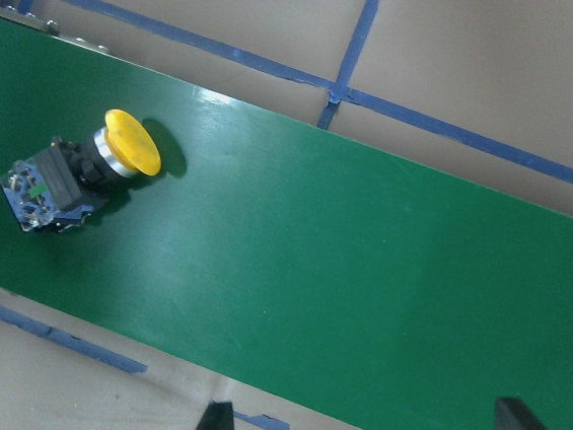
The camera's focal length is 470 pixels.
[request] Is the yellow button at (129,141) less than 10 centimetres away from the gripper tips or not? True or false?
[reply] false
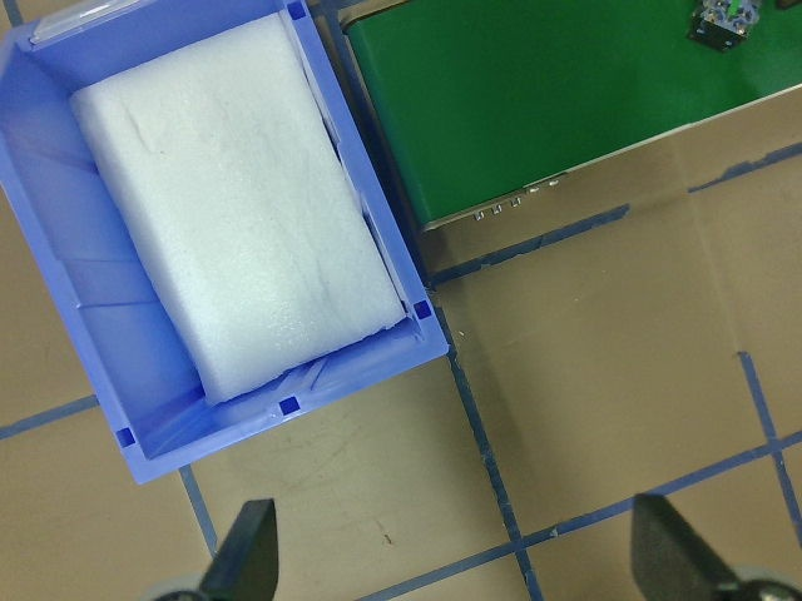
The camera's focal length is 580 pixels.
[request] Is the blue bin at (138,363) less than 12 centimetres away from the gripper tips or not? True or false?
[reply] false
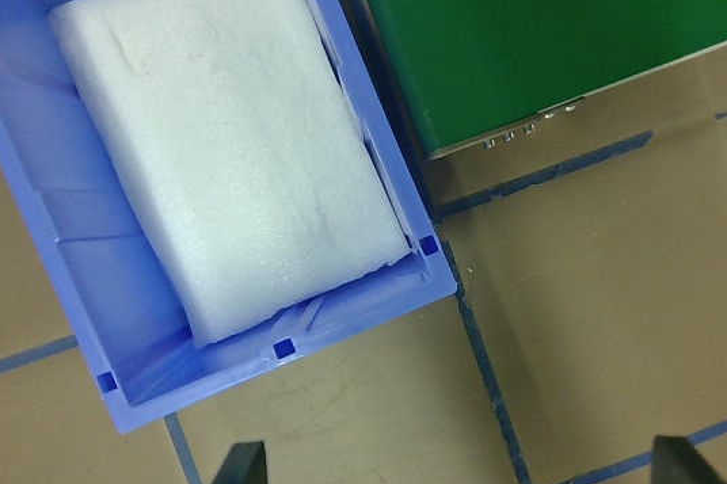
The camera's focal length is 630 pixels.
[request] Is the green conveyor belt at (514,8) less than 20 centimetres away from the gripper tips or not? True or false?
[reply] false
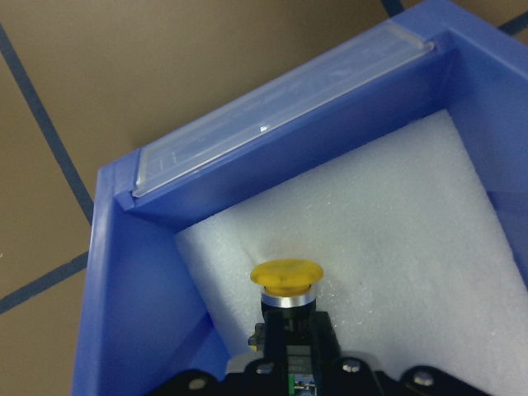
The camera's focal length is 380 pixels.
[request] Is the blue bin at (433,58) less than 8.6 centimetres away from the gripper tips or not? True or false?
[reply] false
